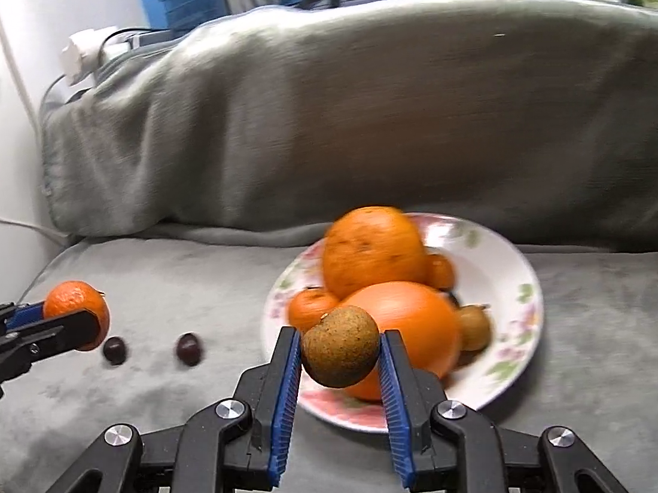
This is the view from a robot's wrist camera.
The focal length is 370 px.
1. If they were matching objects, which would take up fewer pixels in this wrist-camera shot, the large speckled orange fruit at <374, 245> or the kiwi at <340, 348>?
The large speckled orange fruit
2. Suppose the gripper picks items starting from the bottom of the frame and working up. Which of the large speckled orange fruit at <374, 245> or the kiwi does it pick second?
The large speckled orange fruit
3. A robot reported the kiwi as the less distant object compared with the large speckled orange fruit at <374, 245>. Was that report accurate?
Yes
